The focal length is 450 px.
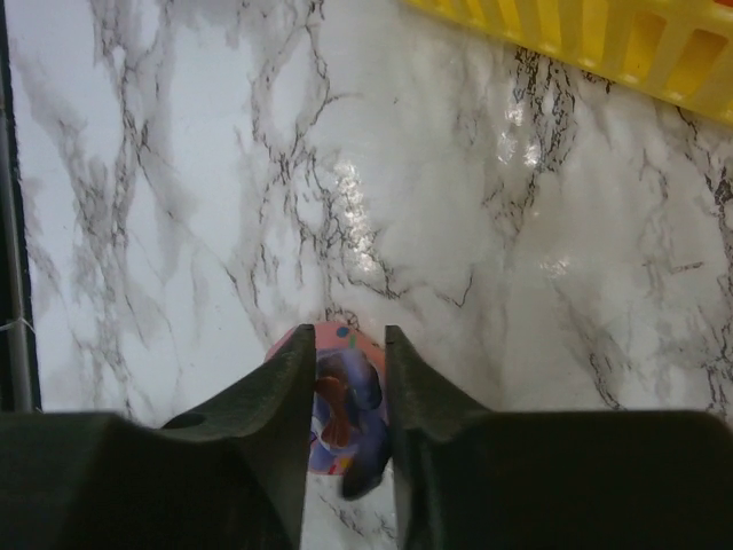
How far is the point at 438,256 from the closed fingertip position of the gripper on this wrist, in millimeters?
58

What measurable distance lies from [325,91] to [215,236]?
0.09 meters

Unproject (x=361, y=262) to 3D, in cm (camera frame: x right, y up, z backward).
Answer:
(-0.4, 0.6, -19.8)

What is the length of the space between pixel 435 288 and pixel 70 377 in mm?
217

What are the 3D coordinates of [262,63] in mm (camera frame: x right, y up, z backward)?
(-53, 106, -221)

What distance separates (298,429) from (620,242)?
133mm

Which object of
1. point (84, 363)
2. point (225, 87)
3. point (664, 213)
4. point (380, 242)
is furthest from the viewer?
point (84, 363)

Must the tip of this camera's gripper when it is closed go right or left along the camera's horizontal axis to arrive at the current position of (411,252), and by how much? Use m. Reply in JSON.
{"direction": "right", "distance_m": 0.024}

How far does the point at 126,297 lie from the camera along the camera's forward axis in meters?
0.24

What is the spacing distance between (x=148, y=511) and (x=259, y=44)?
0.23 metres

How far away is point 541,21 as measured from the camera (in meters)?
0.14

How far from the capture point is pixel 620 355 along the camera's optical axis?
0.16 m

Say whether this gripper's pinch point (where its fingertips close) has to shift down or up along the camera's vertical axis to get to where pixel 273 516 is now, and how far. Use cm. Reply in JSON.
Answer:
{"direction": "down", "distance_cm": 2.2}

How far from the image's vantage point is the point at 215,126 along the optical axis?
0.23 meters

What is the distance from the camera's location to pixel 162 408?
231 mm

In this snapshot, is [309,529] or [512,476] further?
[309,529]

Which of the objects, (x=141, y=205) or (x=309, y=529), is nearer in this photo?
(x=309, y=529)

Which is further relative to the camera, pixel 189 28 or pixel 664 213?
pixel 189 28

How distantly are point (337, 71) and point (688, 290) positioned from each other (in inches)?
6.65

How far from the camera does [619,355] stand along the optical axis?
6.37 inches

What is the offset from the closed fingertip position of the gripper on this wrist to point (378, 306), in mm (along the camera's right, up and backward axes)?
(10, 7, -45)

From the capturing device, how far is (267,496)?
0.241 feet

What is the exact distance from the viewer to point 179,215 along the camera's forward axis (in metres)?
0.23

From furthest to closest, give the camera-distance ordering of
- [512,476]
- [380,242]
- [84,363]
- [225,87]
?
[84,363] > [225,87] > [380,242] > [512,476]

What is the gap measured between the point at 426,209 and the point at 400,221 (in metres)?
0.01

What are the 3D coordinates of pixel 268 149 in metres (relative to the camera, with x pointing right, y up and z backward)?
(-0.049, 0.062, -0.217)

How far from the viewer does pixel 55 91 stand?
0.27 metres
